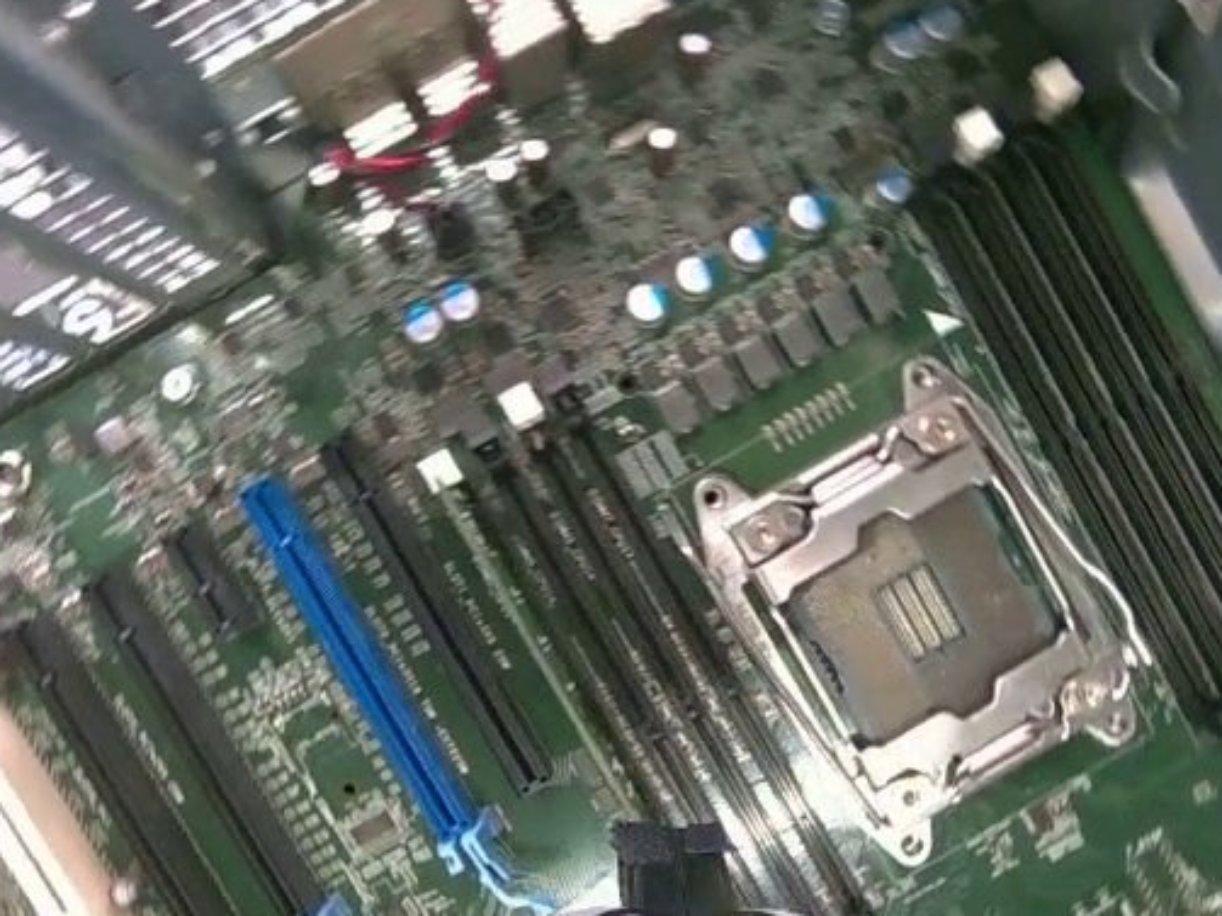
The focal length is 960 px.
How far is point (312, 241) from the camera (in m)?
0.218
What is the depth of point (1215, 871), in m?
0.230
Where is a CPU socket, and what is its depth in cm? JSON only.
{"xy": [912, 594], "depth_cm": 22.3}
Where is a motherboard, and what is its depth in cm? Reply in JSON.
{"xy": [713, 423], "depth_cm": 22.2}
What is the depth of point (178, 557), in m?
0.211
